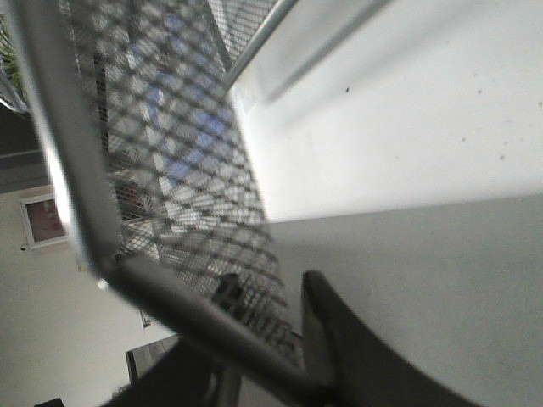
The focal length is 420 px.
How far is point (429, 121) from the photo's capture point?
0.553ft

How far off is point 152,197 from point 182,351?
4.2cm

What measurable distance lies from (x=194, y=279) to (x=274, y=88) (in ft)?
0.697

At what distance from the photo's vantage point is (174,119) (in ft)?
0.418

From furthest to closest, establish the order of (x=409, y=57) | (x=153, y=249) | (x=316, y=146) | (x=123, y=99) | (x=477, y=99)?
(x=316, y=146)
(x=409, y=57)
(x=477, y=99)
(x=123, y=99)
(x=153, y=249)

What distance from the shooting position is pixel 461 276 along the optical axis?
0.583 feet

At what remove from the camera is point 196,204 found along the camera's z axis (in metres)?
0.119

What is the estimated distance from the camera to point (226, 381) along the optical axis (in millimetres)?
67

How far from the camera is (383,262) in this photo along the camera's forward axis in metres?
0.222

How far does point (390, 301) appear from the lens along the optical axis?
0.734ft

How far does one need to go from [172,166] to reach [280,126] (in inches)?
7.13

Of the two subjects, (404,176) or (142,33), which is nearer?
(142,33)

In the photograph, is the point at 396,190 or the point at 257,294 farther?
the point at 396,190

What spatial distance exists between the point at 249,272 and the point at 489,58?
10.5 centimetres

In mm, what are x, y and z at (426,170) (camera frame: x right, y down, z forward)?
(67, -10, 178)

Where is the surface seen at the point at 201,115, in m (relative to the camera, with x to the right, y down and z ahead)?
(-0.024, -0.028, 0.150)

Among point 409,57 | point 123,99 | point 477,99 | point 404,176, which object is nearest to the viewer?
point 123,99

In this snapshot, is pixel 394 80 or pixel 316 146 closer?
pixel 394 80

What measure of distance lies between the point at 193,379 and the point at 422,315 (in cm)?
16.5

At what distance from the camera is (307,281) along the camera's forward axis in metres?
0.111

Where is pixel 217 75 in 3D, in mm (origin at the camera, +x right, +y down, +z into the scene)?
(-22, -52, 184)

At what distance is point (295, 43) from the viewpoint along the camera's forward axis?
245mm

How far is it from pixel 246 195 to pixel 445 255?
96 mm
